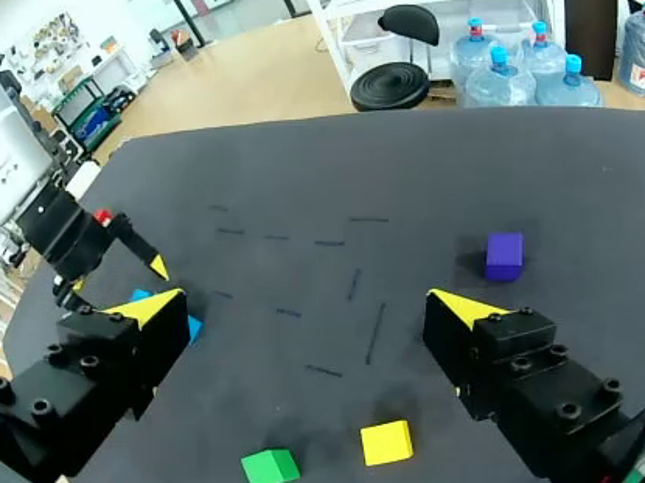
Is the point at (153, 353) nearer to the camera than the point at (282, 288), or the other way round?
The point at (153, 353).
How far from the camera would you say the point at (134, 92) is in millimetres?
3496 millimeters.
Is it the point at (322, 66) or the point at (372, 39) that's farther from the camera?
The point at (322, 66).
